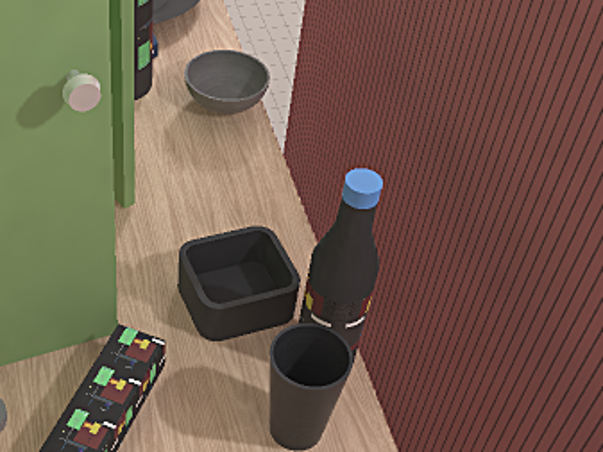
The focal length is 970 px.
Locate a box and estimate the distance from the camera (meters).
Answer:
(95, 422), 0.813 meters

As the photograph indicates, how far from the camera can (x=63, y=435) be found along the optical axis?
0.80 metres

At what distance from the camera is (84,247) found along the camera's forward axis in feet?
2.72

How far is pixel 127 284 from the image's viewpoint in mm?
982

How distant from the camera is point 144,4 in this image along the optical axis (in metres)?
1.12
